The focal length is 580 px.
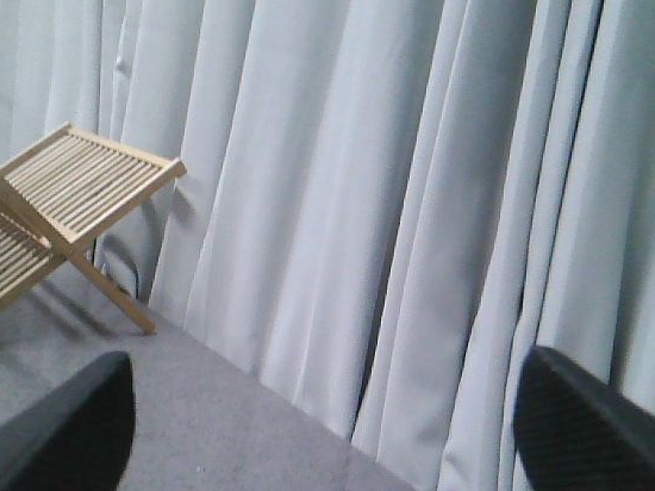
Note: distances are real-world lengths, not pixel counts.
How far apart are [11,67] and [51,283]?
26.80 inches

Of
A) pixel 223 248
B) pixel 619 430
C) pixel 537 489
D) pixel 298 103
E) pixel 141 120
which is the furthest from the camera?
pixel 141 120

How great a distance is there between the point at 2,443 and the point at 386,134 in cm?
64.4

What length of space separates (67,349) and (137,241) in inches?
11.29

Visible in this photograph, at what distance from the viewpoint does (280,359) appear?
836 millimetres

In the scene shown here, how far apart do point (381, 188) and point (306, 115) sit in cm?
18.5

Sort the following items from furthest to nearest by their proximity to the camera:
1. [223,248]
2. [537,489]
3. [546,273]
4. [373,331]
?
1. [223,248]
2. [373,331]
3. [546,273]
4. [537,489]

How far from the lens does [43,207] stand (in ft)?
3.16

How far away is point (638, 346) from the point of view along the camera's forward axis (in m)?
0.52

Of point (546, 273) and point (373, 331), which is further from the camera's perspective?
point (373, 331)

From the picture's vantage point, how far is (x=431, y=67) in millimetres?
644

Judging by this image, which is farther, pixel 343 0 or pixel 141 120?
pixel 141 120

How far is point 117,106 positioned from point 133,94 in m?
0.12

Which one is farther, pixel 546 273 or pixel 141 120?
pixel 141 120

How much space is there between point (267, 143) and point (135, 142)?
0.35 metres

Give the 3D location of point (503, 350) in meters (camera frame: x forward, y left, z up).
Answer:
(0.582, -0.175, -0.105)

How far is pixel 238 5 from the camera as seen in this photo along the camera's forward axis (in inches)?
34.10

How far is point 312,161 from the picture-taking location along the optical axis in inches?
32.45

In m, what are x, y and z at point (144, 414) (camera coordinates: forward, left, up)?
(0.699, 0.215, -0.198)

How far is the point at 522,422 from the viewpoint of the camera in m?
0.12

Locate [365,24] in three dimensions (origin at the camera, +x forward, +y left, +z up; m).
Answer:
(0.704, -0.046, 0.269)

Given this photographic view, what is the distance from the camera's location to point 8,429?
0.08 meters

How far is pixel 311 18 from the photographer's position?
0.78 meters
